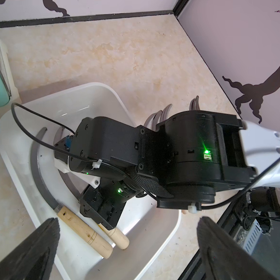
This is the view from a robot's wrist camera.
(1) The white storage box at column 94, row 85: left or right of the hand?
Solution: Left
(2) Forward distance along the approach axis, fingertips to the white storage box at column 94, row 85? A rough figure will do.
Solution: ~12 in
